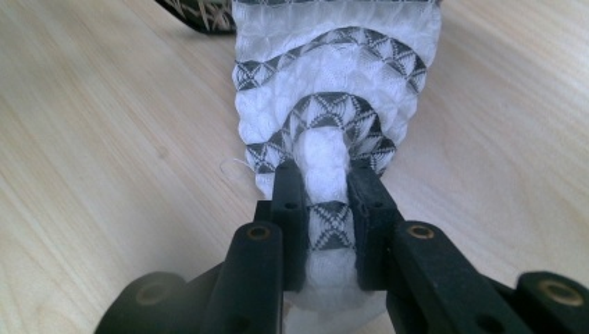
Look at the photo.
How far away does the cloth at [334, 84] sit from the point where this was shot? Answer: Around 90 mm.
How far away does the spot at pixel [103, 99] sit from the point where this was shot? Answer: Around 155 mm.
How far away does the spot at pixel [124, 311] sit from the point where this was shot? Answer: Around 52 mm.
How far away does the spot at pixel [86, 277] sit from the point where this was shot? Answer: Around 130 mm.
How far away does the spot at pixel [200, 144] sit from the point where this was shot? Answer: Around 144 mm.
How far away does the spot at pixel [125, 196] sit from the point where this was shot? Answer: Around 139 mm.
